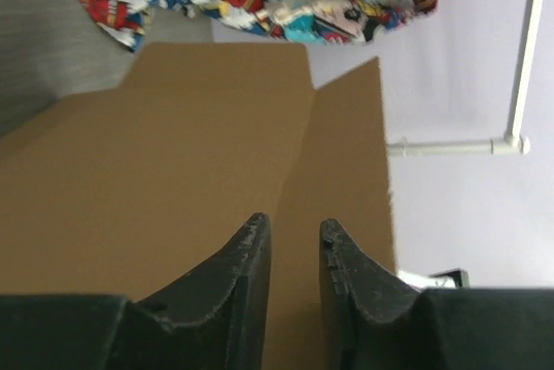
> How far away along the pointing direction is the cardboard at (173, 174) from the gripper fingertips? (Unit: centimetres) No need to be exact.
7 centimetres
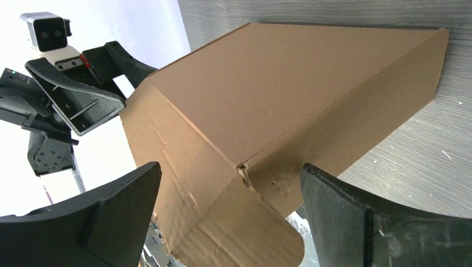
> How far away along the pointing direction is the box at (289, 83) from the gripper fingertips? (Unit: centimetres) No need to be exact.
6 centimetres
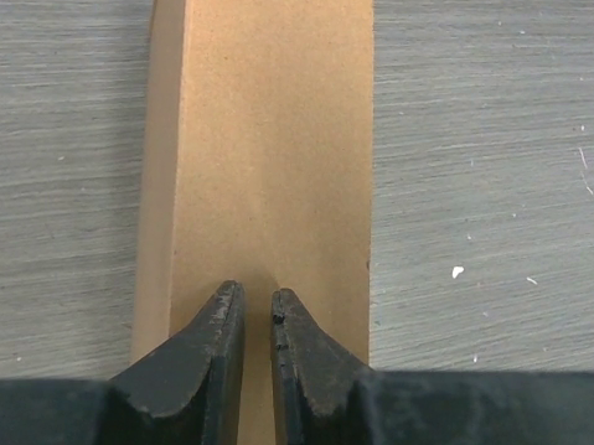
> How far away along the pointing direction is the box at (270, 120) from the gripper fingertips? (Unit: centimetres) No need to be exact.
5 centimetres
